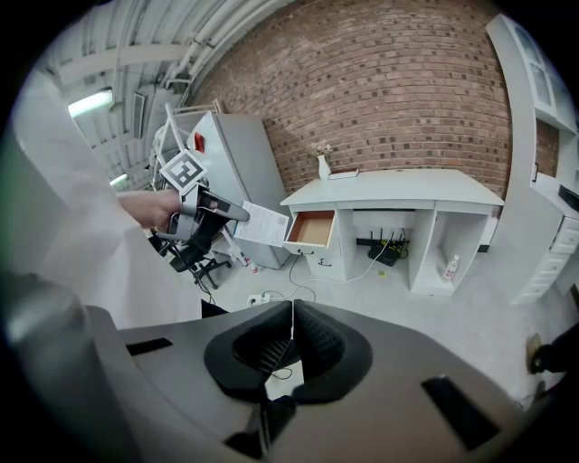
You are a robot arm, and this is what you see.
Input: I need to know if pixel (190,250) is closer than 70 centimetres to the camera.
a. Yes
b. No
Output: b. No
Input: Depth reading at pixel (384,279)?
a. 45.6 centimetres
b. 92.5 centimetres
c. 22.5 centimetres
Output: b. 92.5 centimetres
Input: What's the camera's distance to pixel (408,245)?
a. 159.6 centimetres
b. 395.6 centimetres
c. 251.3 centimetres
d. 101.4 centimetres
Output: d. 101.4 centimetres
Input: Depth reading at pixel (291,196)?
a. 157.7 centimetres
b. 274.0 centimetres
c. 52.3 centimetres
d. 90.8 centimetres
Output: d. 90.8 centimetres
